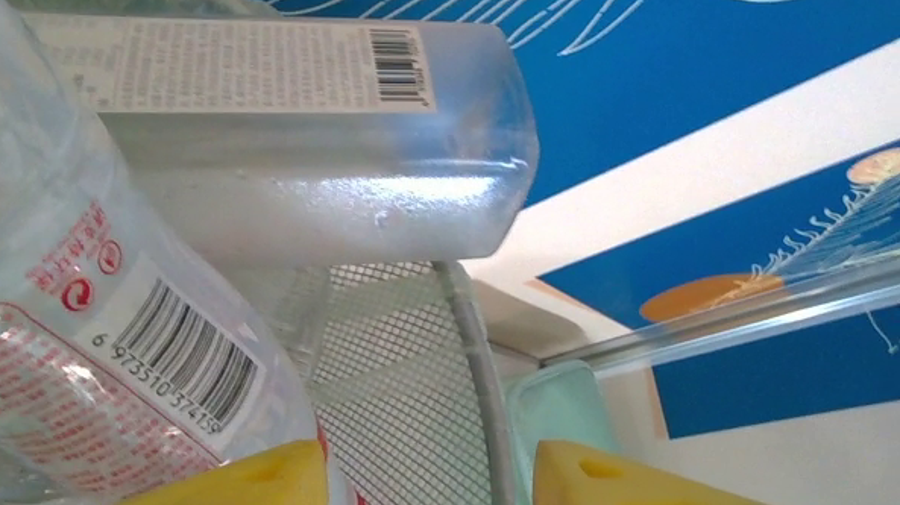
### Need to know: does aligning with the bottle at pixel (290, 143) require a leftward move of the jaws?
yes

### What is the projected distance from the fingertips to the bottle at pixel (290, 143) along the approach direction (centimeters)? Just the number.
6.4

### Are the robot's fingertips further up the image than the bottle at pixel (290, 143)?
no

